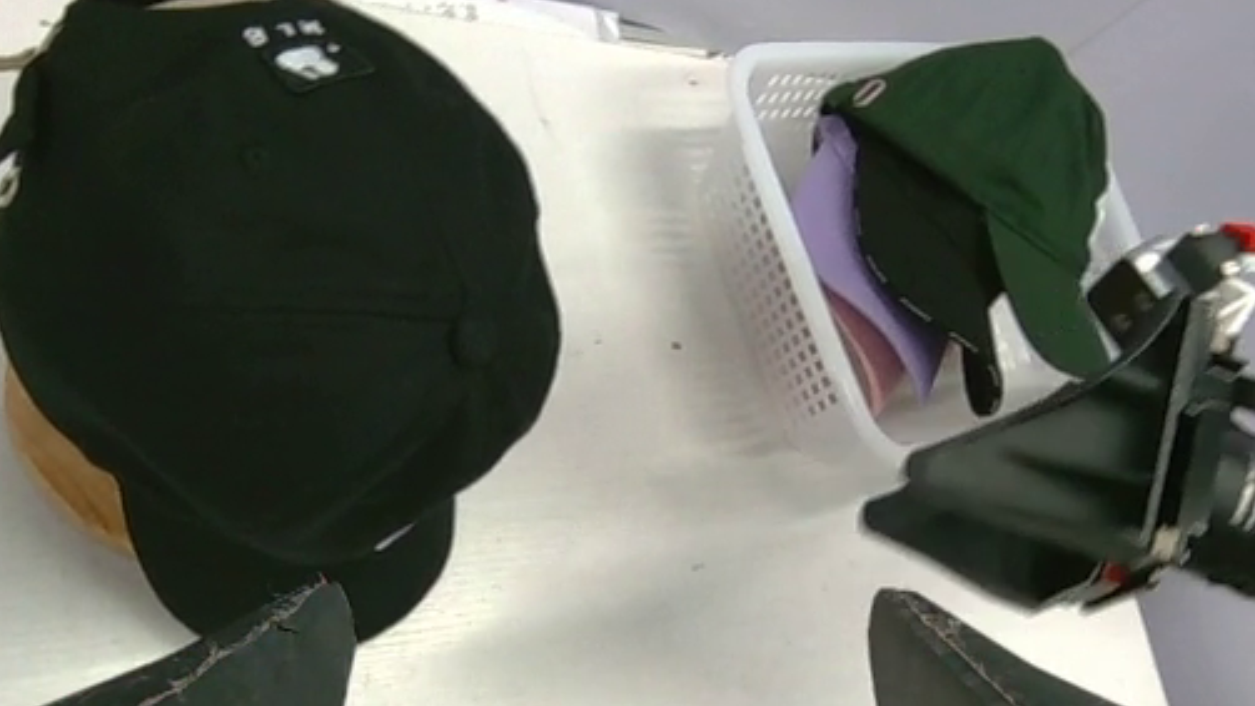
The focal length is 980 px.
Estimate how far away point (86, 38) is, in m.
0.26
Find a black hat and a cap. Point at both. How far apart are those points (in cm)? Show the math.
Black hat: at (270, 285), depth ≈ 27.1 cm
Cap: at (824, 193), depth ≈ 58.3 cm
Difference in the image plane ≈ 24.5 cm
Depth difference = 58.3 - 27.1 = 31.2 cm
Distance = √(difference in the image plane² + depth difference²) = √(24.5² + 31.2²) = 39.7 cm
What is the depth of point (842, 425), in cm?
55.4
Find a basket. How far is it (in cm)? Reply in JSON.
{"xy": [779, 81], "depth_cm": 59.9}
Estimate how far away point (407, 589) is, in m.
0.45
